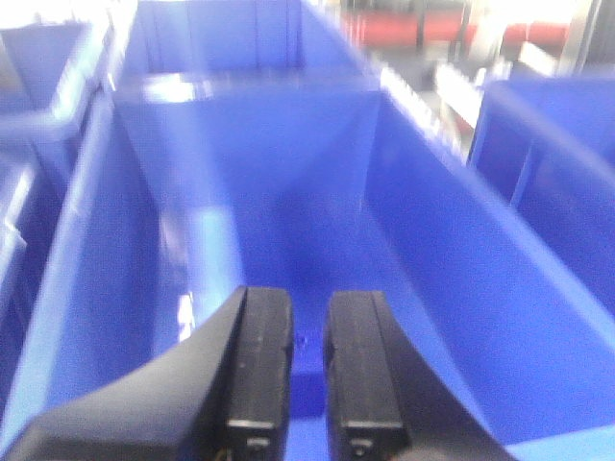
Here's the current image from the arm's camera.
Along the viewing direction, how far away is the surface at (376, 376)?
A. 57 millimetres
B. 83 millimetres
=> B. 83 millimetres
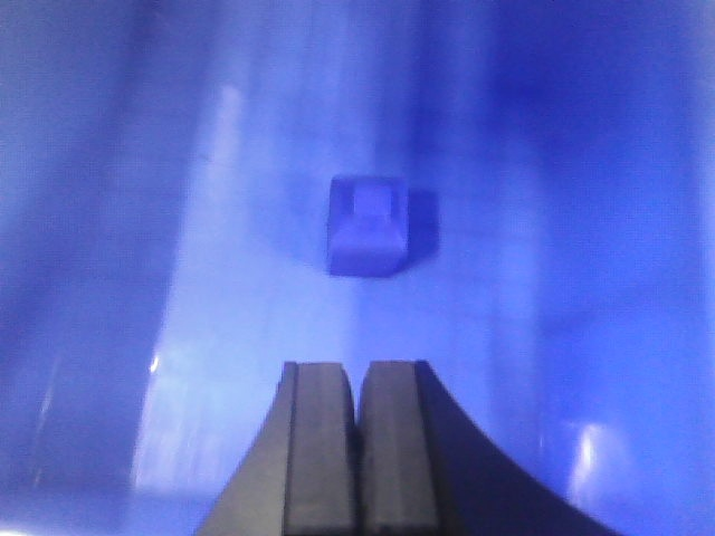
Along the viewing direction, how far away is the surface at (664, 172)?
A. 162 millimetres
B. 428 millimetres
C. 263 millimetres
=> C. 263 millimetres
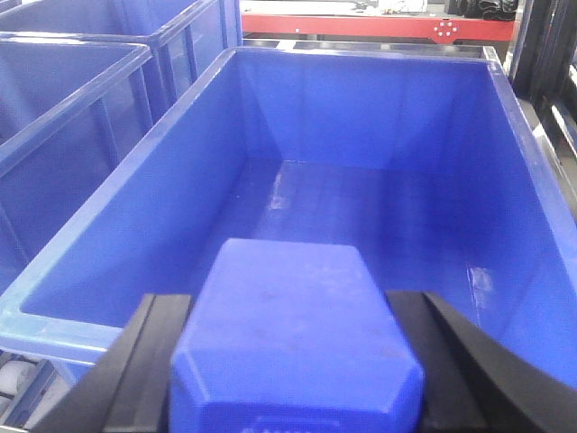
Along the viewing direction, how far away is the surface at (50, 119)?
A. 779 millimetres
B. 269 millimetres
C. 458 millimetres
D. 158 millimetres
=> C. 458 millimetres
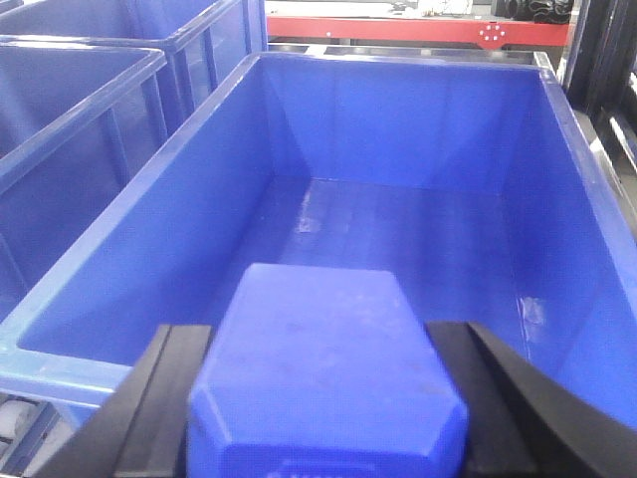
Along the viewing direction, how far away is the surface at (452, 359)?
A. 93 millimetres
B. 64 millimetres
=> A. 93 millimetres
